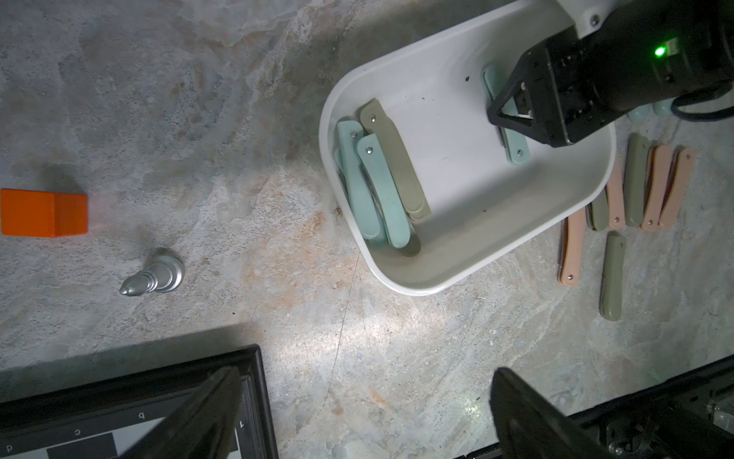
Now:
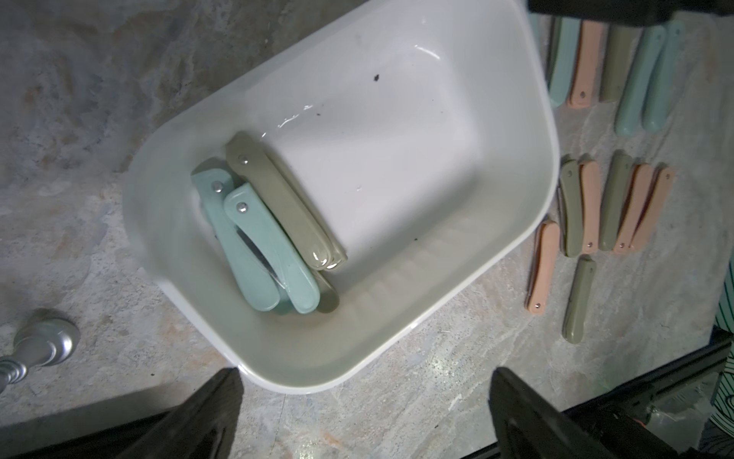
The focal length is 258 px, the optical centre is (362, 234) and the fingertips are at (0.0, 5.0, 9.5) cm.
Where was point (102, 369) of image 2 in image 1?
[197, 304]
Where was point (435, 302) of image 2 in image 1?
[485, 258]
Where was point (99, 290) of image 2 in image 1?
[202, 235]
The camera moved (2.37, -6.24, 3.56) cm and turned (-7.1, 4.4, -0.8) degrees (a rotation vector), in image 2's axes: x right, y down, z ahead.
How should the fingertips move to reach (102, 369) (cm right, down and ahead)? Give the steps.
Same point in image 1: (197, 304)
Lens distortion: small
Without the rotation = (197, 304) rotated by (7.1, -4.4, 0.8) degrees = (172, 271)
Shift in y = 271 - 369 = -98 px
Pixels from centre = 271 - 234 = 37 px
Depth = (focal length * move down - pixels from centre * move ahead) / shift = (258 * (-6.24) - 37 * 3.56) / (-98) = (-1609.92 - 131.72) / (-98) = -1741.64 / (-98) = 17.8 cm
Right of the camera ~ -18.0 cm
Down from the camera ~ 8.8 cm
From the fingertips = (right, down, depth) - fingertips = (-18.0, 8.8, 17.8) - (0.0, 5.0, 9.5) = (-18.0, 3.8, 8.3) cm
Would closing now pinch that exact spot? no
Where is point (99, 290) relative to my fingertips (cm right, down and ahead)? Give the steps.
Same point in image 1: (202, 235)
Lens distortion: small
Without the rotation = (202, 235) rotated by (7.1, -4.4, 0.8) degrees = (172, 200)
Shift in y = 200 - 290 = -90 px
Pixels from centre = 200 - 234 = -34 px
Depth = (focal length * move down - pixels from centre * move ahead) / shift = (258 * (-6.24) - (-34) * 3.56) / (-90) = (-1609.92 - (-121.04)) / (-90) = -1488.88 / (-90) = 16.5 cm
Right of the camera ~ -16.9 cm
Down from the camera ~ 3.4 cm
From the fingertips = (right, down, depth) - fingertips = (-16.9, 3.4, 16.5) - (0.0, 5.0, 9.5) = (-16.9, -1.6, 7.0) cm
Would closing now pinch that exact spot? no
